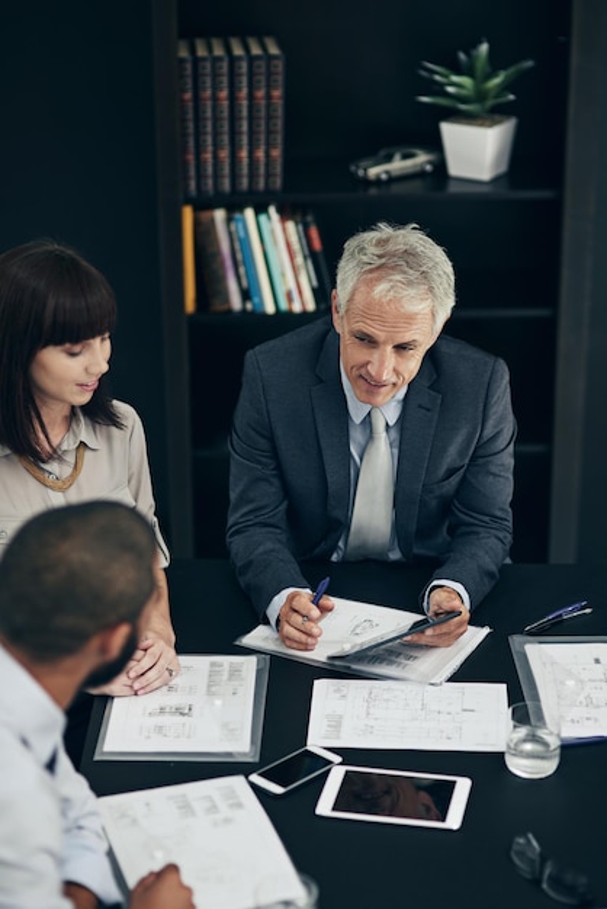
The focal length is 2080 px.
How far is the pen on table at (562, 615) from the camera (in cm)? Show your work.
Opposite edges: (523, 630), (590, 605)
Real size parallel to the image plane ≈ 12.0 cm
Size in pixels = sqrt((590 - 523)^2 + (630 - 605)^2) = 72 px
Depth = focal length * real size / size in pixels = 2080 * 12.0 / 72 = 346.7 cm
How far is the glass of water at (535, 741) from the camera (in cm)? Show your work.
Opposite edges: (532, 702), (532, 780)
Real size parallel to the image plane ≈ 11.4 cm
Size in pixels = 780 - 702 = 78 px
Depth = focal length * real size / size in pixels = 2080 * 11.4 / 78 = 304.0 cm
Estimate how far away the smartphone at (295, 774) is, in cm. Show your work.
Opposite edges: (258, 788), (330, 751)
Real size parallel to the image plane ≈ 12.0 cm
Size in pixels = sqrt((330 - 258)^2 + (788 - 751)^2) = 81 px
Depth = focal length * real size / size in pixels = 2080 * 12.0 / 81 = 308.1 cm
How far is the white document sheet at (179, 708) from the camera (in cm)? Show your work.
Opposite edges: (107, 707), (253, 707)
Real size parallel to the image plane ≈ 22.6 cm
Size in pixels = 253 - 107 = 146 px
Depth = focal length * real size / size in pixels = 2080 * 22.6 / 146 = 322.0 cm
